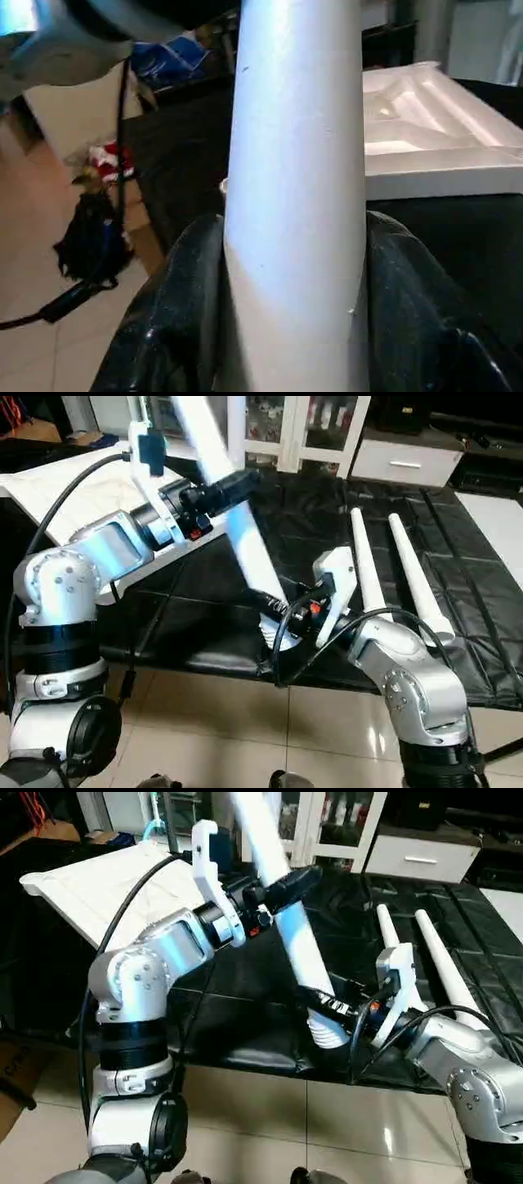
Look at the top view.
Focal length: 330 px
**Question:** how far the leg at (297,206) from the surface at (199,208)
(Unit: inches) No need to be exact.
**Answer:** About 14in

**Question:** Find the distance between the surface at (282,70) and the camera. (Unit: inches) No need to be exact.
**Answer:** About 4in

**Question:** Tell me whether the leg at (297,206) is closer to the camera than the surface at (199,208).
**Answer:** Yes

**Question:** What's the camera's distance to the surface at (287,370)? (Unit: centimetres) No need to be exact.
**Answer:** About 8cm

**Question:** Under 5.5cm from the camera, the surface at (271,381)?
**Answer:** No

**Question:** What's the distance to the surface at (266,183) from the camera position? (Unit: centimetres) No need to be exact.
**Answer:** About 9cm

